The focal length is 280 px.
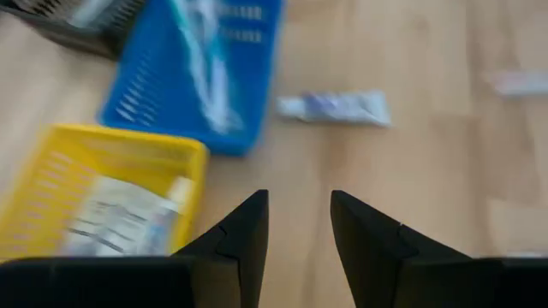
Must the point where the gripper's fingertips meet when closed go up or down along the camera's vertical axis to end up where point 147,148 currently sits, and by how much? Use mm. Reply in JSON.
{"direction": "up", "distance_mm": 25}

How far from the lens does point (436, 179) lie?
23.6cm

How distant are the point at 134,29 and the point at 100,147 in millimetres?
142

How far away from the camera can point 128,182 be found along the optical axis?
0.735 ft

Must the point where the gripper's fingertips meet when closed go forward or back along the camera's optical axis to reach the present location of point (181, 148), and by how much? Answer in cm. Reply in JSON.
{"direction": "forward", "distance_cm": 7.6}

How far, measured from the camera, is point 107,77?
275 mm

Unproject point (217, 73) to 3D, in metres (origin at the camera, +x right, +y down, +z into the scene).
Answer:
(-0.047, -0.067, 0.221)

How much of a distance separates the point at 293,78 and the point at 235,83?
0.071 m

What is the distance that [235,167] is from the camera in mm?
239

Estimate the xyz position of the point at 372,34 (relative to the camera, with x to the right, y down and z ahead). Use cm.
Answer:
(10.5, -13.4, 30.3)

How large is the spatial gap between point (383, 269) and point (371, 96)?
8.71 inches

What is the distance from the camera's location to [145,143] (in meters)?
0.186

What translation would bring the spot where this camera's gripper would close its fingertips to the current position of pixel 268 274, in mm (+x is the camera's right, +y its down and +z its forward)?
(-16, 68, 96)

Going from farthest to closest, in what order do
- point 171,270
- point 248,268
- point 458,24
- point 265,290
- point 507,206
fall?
point 458,24, point 507,206, point 265,290, point 248,268, point 171,270

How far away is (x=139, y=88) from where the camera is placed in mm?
225

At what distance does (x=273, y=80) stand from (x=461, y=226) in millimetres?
208

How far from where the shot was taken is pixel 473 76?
0.923ft

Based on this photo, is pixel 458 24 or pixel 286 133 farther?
pixel 458 24

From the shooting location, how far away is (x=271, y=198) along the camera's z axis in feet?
0.750

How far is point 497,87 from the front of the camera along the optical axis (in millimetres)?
276

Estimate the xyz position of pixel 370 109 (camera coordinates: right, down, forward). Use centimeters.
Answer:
(8.5, -4.2, 25.2)

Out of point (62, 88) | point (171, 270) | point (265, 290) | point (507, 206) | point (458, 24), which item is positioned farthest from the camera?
point (458, 24)

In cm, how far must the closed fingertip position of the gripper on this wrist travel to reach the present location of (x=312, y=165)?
13.3

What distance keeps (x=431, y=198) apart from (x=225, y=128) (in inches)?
7.04

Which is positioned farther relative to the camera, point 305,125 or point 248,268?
point 305,125

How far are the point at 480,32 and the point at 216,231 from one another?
37.2 centimetres

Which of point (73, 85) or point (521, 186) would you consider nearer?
point (521, 186)
